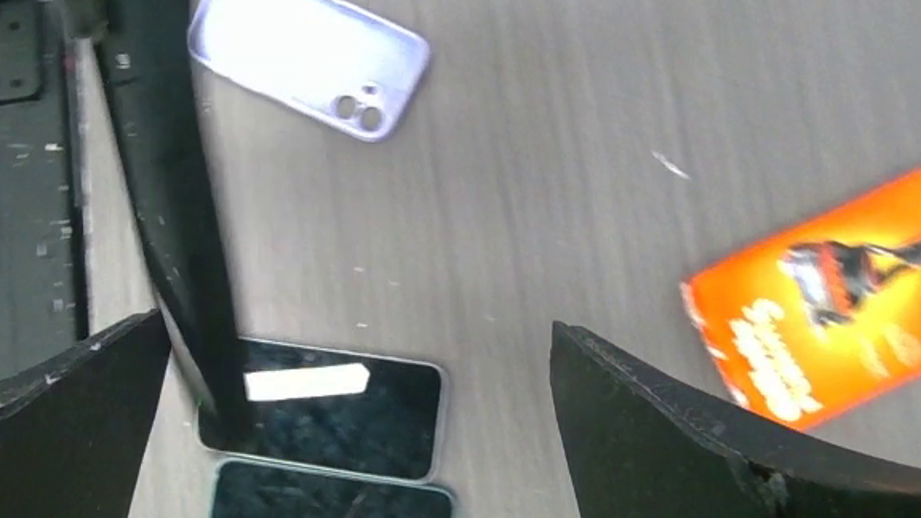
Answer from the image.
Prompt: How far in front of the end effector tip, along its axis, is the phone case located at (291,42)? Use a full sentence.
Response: Measured along the approach axis, the fingertips are short of the phone case located at (291,42) by 314 mm.

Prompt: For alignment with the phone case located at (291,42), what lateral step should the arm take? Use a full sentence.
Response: Measured sideways from the fingers, the position of the phone case located at (291,42) is 48 mm to the left.

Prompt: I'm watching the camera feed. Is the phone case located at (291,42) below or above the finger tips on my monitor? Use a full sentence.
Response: In the photo, the phone case located at (291,42) is above the finger tips.

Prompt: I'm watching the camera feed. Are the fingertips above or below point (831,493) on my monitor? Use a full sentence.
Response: The fingertips appear above point (831,493) in the frame.

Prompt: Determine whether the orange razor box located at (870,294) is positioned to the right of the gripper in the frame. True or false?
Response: True.

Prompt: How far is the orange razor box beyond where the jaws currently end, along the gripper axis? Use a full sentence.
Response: In the pointing direction, the distance still to close between the jaws and the orange razor box is 150 mm.

